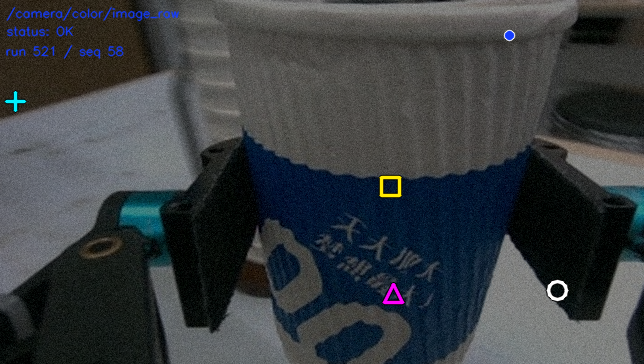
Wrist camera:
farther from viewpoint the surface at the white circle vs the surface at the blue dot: surface at the white circle
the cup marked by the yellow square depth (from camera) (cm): 7.0
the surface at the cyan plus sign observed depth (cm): 167.9
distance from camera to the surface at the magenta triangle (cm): 8.1
